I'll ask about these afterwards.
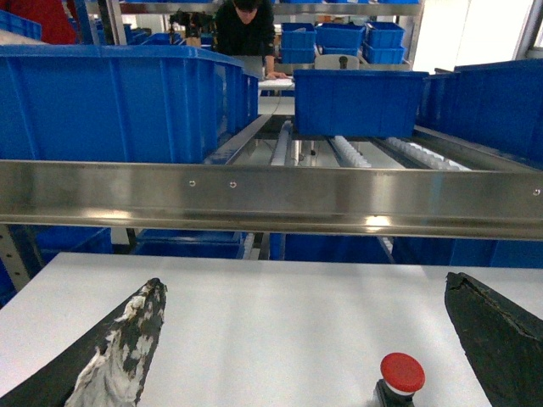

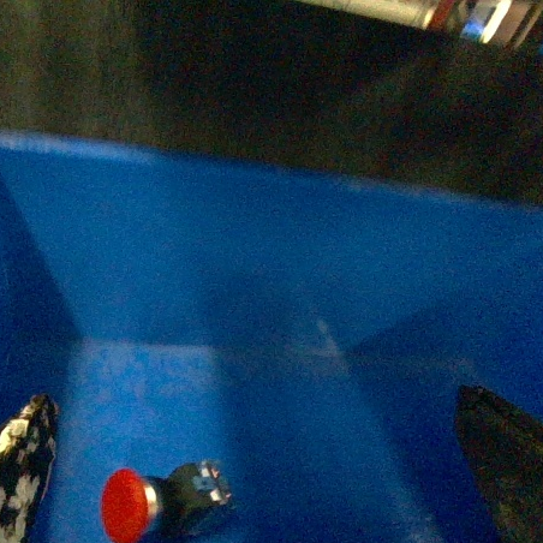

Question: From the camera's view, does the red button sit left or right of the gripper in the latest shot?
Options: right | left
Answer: left

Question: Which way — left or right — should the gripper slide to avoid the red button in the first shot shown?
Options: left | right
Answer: left

